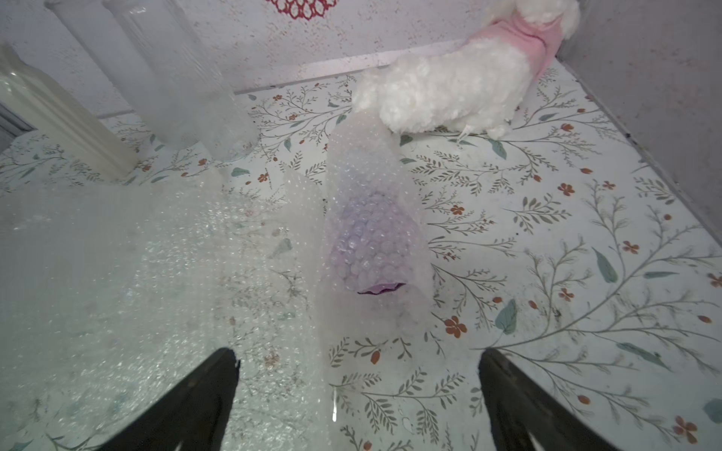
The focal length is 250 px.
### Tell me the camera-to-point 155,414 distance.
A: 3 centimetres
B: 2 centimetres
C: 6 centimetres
C

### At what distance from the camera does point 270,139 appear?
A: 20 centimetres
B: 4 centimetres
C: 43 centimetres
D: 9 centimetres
C

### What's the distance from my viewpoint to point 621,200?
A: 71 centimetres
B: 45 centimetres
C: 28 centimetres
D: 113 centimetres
C

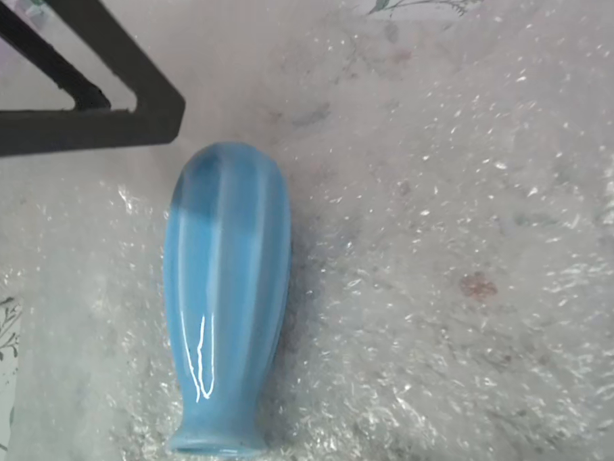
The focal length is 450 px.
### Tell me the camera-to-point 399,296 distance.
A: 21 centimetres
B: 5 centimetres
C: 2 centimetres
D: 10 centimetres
A

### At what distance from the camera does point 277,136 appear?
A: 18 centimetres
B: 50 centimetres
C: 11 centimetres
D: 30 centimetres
D

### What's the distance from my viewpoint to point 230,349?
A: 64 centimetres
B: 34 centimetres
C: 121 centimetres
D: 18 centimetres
D

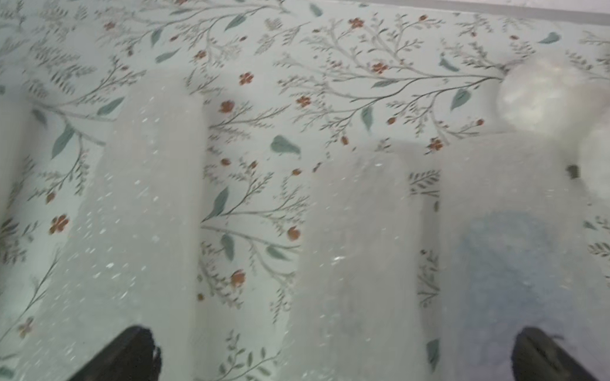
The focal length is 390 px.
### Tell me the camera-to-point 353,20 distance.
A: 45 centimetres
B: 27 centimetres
A

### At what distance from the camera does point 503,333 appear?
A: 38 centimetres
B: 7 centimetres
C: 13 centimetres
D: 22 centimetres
D

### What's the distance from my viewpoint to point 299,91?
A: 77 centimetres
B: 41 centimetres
B

